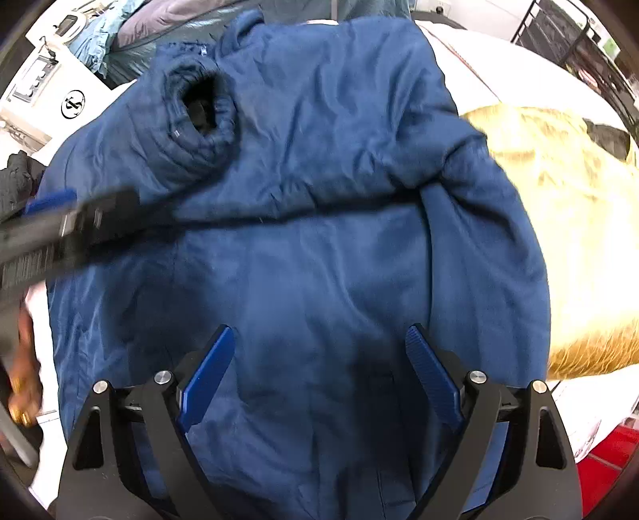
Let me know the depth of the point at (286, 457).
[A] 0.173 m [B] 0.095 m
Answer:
[A] 0.173 m
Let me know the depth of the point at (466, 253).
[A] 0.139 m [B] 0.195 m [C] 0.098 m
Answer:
[A] 0.139 m
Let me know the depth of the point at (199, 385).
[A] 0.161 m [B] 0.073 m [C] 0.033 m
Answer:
[B] 0.073 m
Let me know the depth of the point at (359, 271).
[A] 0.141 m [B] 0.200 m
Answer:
[B] 0.200 m
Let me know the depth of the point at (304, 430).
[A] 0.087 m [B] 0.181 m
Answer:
[B] 0.181 m
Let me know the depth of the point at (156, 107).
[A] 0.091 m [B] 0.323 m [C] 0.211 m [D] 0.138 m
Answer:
[D] 0.138 m
